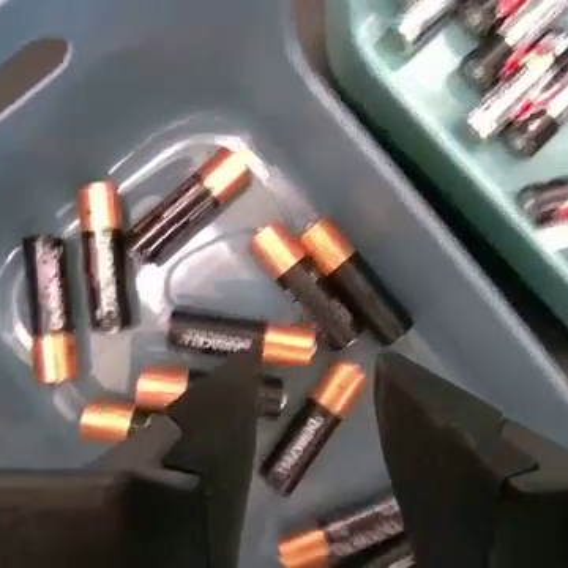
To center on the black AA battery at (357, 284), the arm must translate right.
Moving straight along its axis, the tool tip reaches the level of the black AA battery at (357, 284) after 0.066 m.
